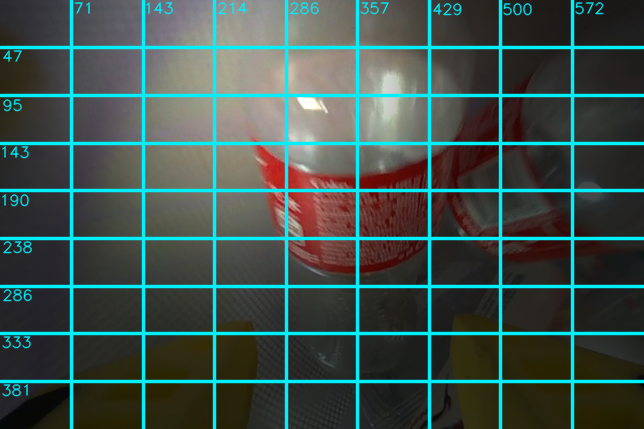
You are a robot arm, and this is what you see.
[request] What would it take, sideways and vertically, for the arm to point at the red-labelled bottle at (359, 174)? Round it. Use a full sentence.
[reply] Aligning the claw with the red-labelled bottle at (359, 174) in the tool frame takes 0 centimetres to the right and 3 centimetres up.
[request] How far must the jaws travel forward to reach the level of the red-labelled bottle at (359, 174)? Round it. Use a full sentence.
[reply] In the pointing direction, the distance still to close between the jaws and the red-labelled bottle at (359, 174) is 2 centimetres.
